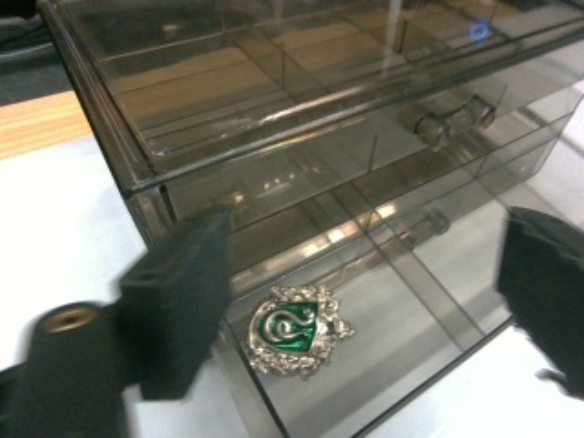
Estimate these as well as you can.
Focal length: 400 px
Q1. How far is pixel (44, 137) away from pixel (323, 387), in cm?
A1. 27.3 cm

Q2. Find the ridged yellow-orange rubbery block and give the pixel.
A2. not in the image

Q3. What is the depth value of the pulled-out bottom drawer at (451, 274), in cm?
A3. 20.3 cm

